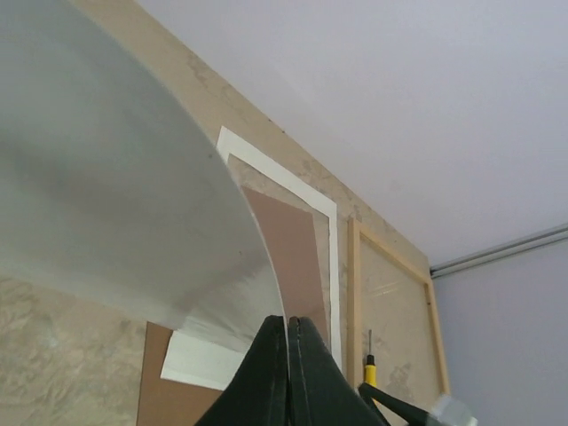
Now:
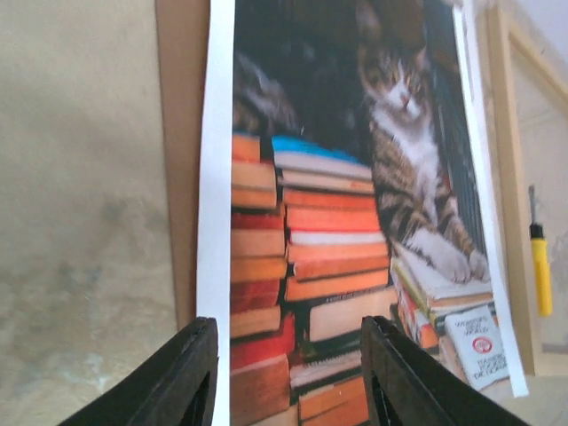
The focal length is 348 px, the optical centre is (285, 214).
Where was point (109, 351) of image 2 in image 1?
[111, 384]
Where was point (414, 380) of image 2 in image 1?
on the gripper
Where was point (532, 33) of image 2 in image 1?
[387, 230]
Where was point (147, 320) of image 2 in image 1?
[129, 374]
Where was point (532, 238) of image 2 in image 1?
[367, 364]
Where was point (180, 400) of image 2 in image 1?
on the gripper
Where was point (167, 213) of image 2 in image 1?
[145, 328]
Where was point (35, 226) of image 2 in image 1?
[95, 328]
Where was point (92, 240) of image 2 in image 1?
[114, 336]
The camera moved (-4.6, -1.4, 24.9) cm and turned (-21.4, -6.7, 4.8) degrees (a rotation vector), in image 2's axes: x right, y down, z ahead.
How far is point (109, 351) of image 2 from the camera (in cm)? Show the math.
In image 1: (111, 384)
Lens distortion: small
Without the rotation = (111, 384) rotated by (21.4, 6.7, -4.8) degrees = (182, 248)
Parallax in y = 248 − 351 = -103 px
Pixels from centre = 248 − 214 = 34 px
Depth = (focal length × move down − pixels from centre × move ahead) / parallax = (348 × (-1.4) − 34 × 24.9) / (-103) = (-487.2 − 846.6) / (-103) = -1333.8 / (-103) = 12.9 cm
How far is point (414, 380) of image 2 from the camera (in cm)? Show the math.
In image 1: it moves with the camera, so can't triangulate
Depth ≈ 6.4 cm
